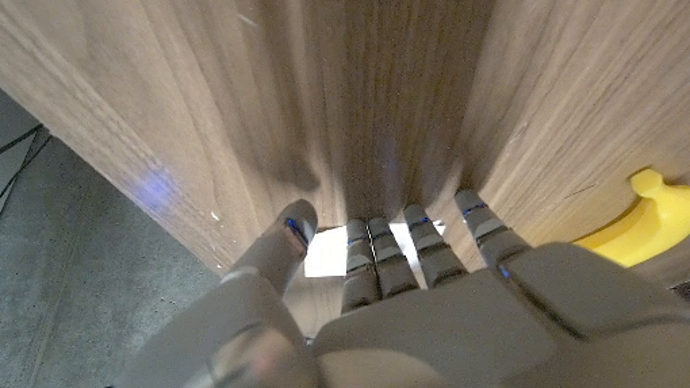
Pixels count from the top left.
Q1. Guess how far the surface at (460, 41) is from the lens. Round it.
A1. About 10cm

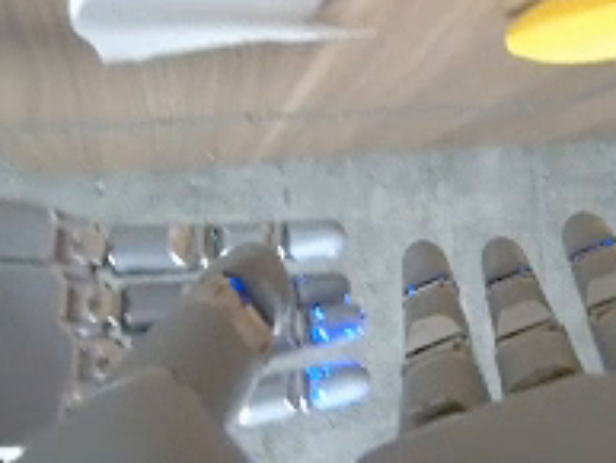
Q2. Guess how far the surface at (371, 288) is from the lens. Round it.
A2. About 80cm

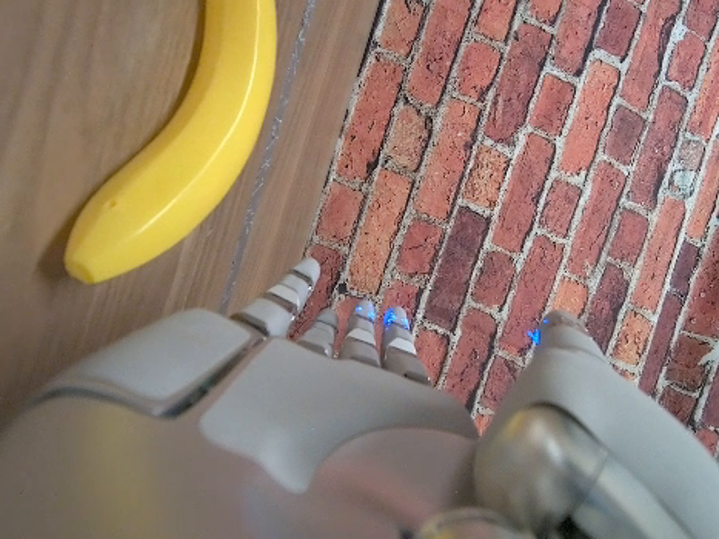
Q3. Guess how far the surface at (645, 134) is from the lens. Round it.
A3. About 54cm

